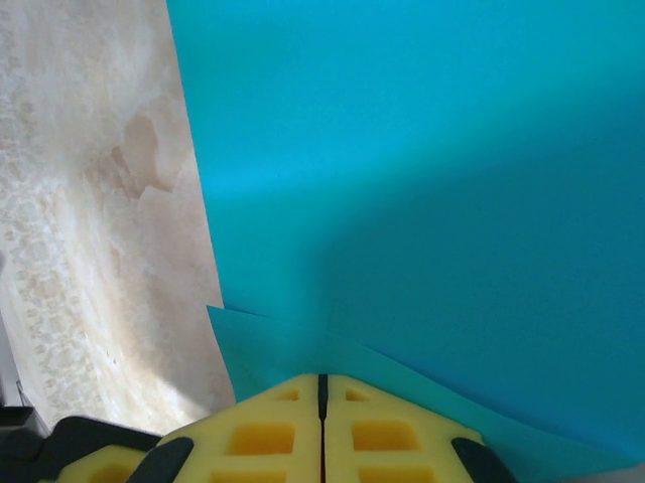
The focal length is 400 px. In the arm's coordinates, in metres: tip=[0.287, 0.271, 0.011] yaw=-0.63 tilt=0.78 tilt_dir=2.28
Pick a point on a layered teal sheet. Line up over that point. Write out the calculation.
Layered teal sheet: at (454, 181)
Where the gripper would land: (332, 390)
Offset right in the picture ≈ 0.026 m
Offset up in the picture ≈ 0.052 m
Picture right, in the arm's axes = (cos(yaw), sin(yaw)) = (cos(-0.63), sin(-0.63)) = (0.808, -0.589)
Picture up, in the arm's axes = (-sin(yaw), cos(yaw)) = (0.589, 0.808)
Move = offset right × picture right + offset up × picture up = 0.026 × (0.808, -0.589) + 0.052 × (0.589, 0.808) = (0.052, 0.027) m
Target = tip + move = (0.287, 0.271) + (0.052, 0.027) = (0.339, 0.298) m
Distance to move = √(0.052² + 0.027²) = 0.059 m
Lined up before the move (within 0.02 m)? 0.059 ≥ 0.02, so no
